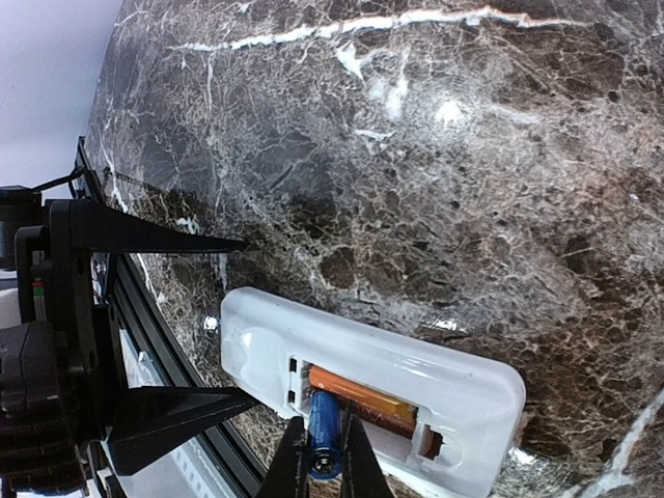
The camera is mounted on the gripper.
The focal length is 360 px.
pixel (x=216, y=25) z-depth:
18.9 centimetres
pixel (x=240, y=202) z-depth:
17.3 centimetres
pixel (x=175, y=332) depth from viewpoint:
23.2 centimetres
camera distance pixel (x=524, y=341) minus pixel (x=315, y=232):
-5.1 centimetres
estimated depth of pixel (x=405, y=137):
11.3 centimetres
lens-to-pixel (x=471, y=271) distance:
10.1 centimetres
